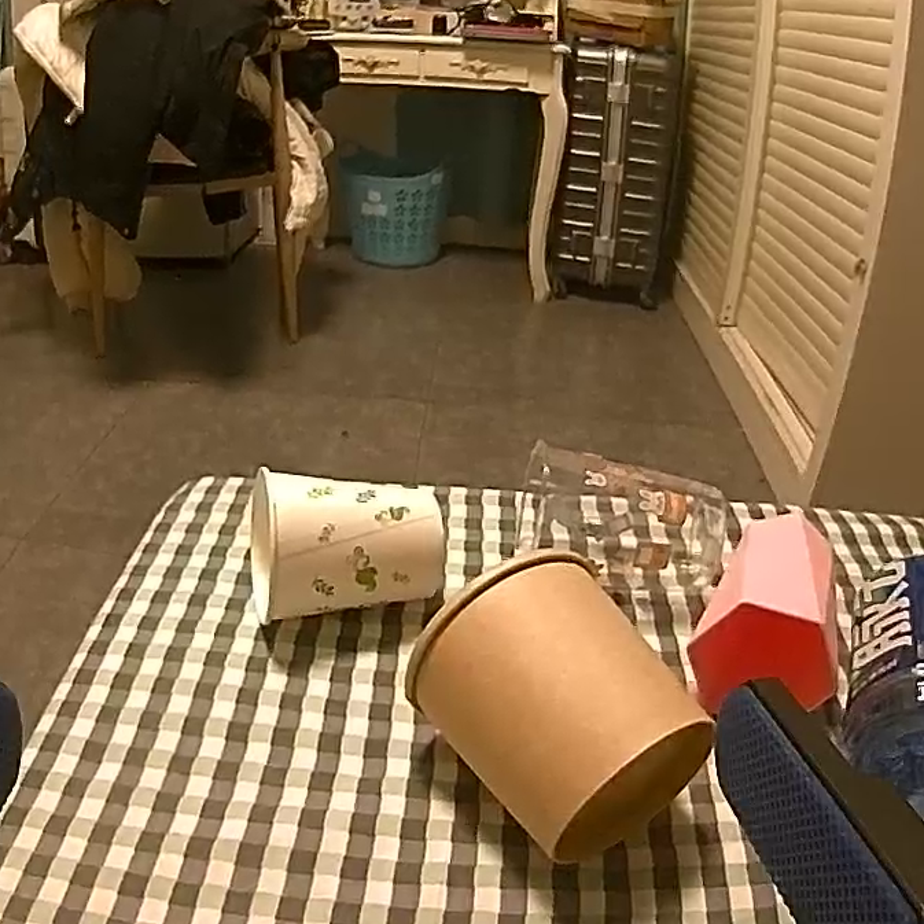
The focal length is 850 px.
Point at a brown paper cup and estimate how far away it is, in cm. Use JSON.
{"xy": [532, 669], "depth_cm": 27.1}
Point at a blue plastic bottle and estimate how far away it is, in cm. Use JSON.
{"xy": [920, 725], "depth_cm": 25.9}
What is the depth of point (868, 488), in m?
1.194
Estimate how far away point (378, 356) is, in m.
1.961
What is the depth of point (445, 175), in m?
2.417
